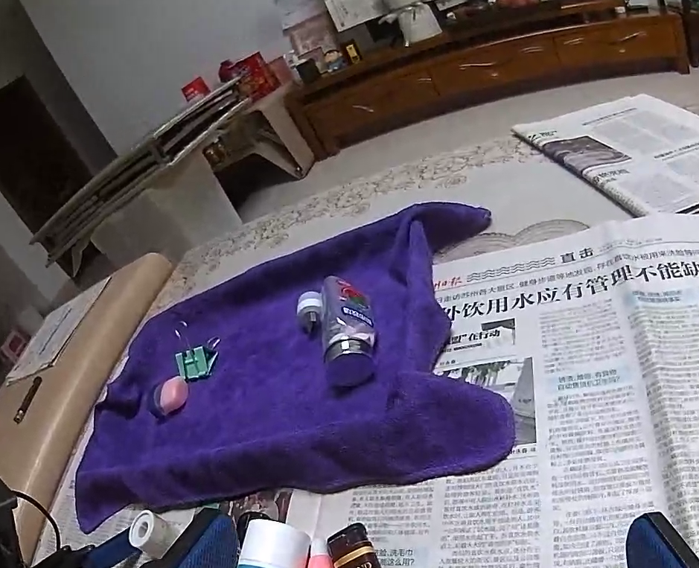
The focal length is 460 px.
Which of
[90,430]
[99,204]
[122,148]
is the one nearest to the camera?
[90,430]

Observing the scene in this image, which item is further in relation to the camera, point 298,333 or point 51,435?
point 51,435

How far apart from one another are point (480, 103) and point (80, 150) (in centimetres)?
362.2

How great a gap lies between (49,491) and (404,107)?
1.996m

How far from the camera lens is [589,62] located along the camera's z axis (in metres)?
1.646

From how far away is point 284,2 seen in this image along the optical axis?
7.108 feet

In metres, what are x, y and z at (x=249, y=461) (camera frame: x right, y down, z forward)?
(-0.062, 0.102, 0.255)

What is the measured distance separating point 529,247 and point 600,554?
234 mm

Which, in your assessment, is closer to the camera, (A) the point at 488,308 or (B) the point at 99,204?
(A) the point at 488,308

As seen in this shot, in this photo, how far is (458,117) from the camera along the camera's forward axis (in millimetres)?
1914

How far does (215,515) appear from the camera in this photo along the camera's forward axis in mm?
102

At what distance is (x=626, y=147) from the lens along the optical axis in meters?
0.386

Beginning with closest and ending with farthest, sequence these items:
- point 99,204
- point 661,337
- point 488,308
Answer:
point 661,337 < point 488,308 < point 99,204

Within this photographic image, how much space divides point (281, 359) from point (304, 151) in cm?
198.9

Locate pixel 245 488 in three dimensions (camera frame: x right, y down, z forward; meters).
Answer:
(-0.071, 0.127, 0.268)

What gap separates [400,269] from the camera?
363mm

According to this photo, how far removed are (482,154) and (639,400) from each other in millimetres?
370

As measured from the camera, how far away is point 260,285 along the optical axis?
0.439 meters

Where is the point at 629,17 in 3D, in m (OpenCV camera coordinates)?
(1.094, -1.247, 1.478)

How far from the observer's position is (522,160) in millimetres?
449

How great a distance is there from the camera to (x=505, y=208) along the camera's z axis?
388 millimetres

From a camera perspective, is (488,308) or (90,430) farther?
(90,430)

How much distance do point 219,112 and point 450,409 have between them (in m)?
1.748
